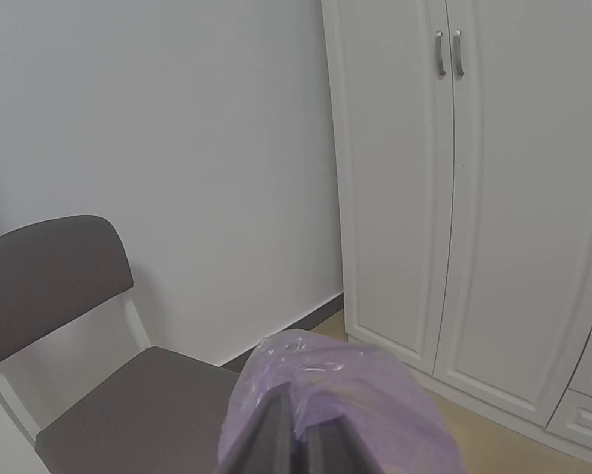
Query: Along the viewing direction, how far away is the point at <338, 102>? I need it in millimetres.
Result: 924
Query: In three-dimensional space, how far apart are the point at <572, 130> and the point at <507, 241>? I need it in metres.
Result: 0.30
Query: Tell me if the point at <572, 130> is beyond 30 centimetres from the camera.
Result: yes
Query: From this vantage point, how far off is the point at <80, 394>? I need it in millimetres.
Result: 770
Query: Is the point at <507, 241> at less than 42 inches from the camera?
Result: yes
